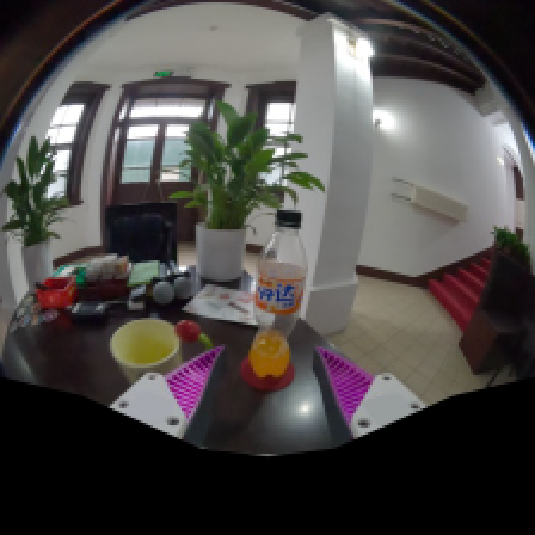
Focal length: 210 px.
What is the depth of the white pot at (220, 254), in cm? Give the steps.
Actual size ≈ 13.4 cm
Opposite edges: (197, 251), (242, 251)
Apparent size = 242 − 197 = 45 px
Depth = focal length × actual size ÷ apparent size = 210 × 13.4 ÷ 45 = 62.5 cm
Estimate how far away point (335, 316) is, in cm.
146.3
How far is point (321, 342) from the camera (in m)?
0.390
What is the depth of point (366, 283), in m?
2.666
